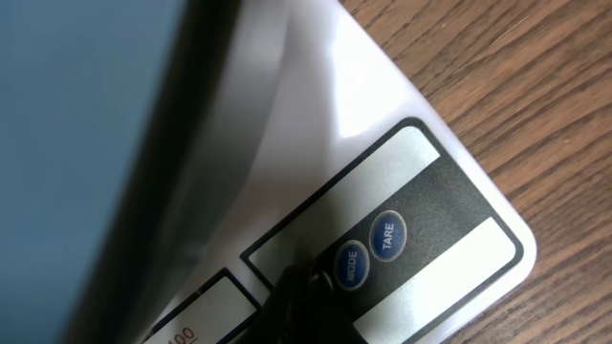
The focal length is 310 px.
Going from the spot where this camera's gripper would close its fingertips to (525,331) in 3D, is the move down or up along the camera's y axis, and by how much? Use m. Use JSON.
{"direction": "down", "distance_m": 0.021}

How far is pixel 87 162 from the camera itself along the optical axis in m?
0.106

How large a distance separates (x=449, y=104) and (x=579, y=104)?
0.042 meters

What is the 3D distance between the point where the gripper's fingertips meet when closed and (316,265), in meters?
0.007

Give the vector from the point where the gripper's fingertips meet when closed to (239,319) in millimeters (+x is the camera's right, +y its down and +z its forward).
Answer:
(-21, 13, 3)

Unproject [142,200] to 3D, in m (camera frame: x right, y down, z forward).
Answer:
(-0.055, 0.009, 0.102)

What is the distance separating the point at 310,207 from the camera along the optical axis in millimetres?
94

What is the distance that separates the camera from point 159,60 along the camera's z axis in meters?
0.103

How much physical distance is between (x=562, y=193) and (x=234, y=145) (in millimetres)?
111

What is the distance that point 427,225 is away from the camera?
0.093m

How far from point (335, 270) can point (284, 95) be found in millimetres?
56

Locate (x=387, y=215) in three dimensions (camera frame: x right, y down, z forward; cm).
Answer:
(2.4, 1.3, 9.3)

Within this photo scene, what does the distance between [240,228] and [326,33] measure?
65 millimetres

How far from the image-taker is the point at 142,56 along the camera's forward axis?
10.3cm

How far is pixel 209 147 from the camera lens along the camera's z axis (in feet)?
0.319

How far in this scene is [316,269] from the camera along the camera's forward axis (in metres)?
0.095

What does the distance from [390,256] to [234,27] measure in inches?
3.36

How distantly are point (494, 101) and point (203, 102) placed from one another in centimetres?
9.8

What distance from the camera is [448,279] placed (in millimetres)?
94

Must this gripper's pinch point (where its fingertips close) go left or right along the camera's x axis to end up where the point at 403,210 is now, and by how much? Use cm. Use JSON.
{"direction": "right", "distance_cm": 2.9}

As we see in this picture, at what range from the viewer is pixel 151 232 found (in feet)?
0.332

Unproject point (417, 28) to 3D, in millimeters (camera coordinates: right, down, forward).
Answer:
(39, -52, 111)
